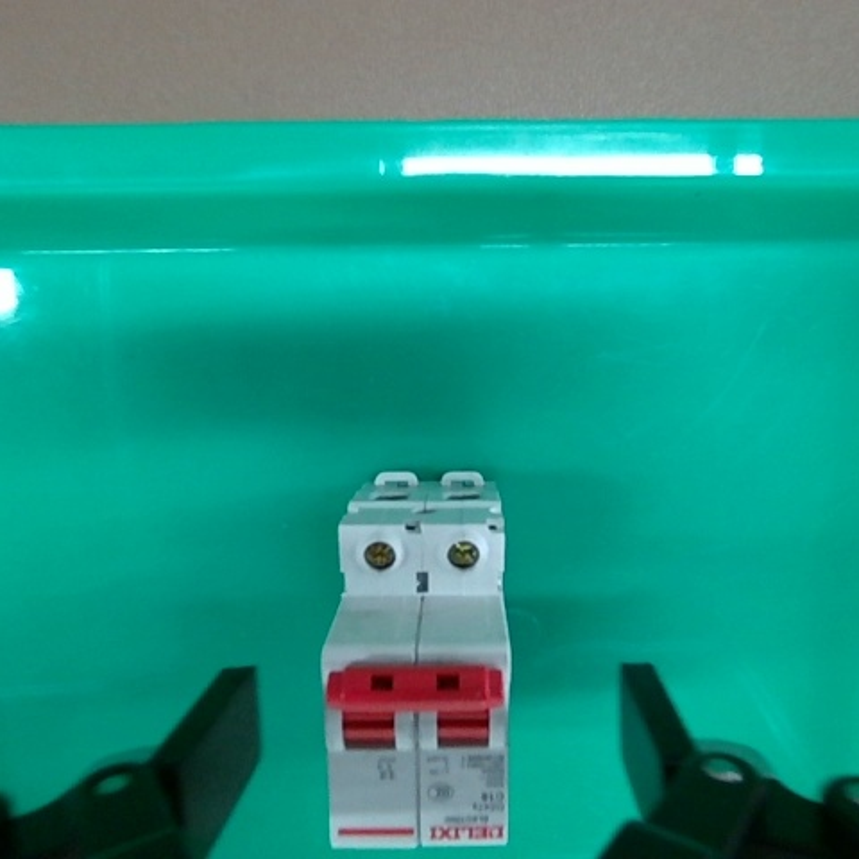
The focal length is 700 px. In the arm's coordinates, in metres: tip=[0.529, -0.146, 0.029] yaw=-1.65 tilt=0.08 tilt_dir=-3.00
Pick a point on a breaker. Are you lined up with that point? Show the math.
Breaker: at (419, 688)
Spot straight below the gripper: (438, 684)
Error right in the picture ≈ -0.002 m
Error up in the picture ≈ 0.019 m
Picture right, in the arm's axes = (cos(yaw), sin(yaw)) = (cos(-1.65), sin(-1.65)) = (-0.079, -0.997)
Picture up, in the arm's axes = (-sin(yaw), cos(yaw)) = (0.997, -0.079)
Move = error right × picture right + error up × picture up = -0.002 × (-0.079, -0.997) + 0.019 × (0.997, -0.079) = (0.019, 0.000) m
Target = tip + move = (0.529, -0.146) + (0.019, 0.000) = (0.548, -0.146) m
Length of the move = √(0.019² + 0.000²) = 0.019 m
Lined up (within 0.02 m)? 0.019 < 0.02, so yes
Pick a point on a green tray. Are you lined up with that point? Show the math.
Green tray: at (482, 153)
Spot straight below the gripper: (438, 684)
Error right in the picture ≈ 0.012 m
Error up in the picture ≈ 0.119 m
Picture right, in the arm's axes = (cos(yaw), sin(yaw)) = (cos(-1.65), sin(-1.65)) = (-0.079, -0.997)
Picture up, in the arm's axes = (-sin(yaw), cos(yaw)) = (0.997, -0.079)
Move = error right × picture right + error up × picture up = 0.012 × (-0.079, -0.997) + 0.119 × (0.997, -0.079) = (0.118, -0.021) m
Target = tip + move = (0.529, -0.146) + (0.118, -0.021) = (0.647, -0.167) m
Length of the move = √(0.118² + (-0.021)²) = 0.120 m
Lined up (within 0.02 m)? 0.120 ≥ 0.02, so no
